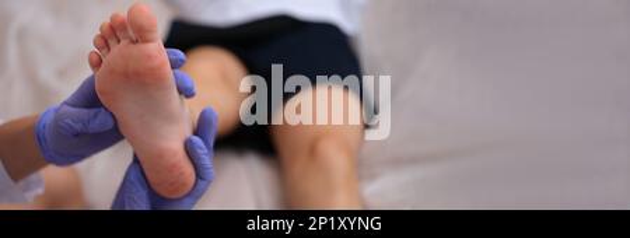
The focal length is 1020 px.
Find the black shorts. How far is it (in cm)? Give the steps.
Position in the image: (272, 51)
Edges: (167, 46), (356, 55)
Size in the image = sqrt((356 - 167)^2 + (55 - 46)^2) = 189 px
Real size ≈ 30.7 cm
Distance = focal length * real size / size in the image = 1020 * 30.7 / 189 = 165.7 cm
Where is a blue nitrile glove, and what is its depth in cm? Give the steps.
Position in the image: (90, 121)
Edges: (39, 147), (185, 60)
Size in the image = sqrt((185 - 39)^2 + (147 - 60)^2) = 170 px
Real size ≈ 21.0 cm
Distance = focal length * real size / size in the image = 1020 * 21.0 / 170 = 126.0 cm
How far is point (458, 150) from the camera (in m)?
1.54
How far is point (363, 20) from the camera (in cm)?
186.8
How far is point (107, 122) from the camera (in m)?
1.24
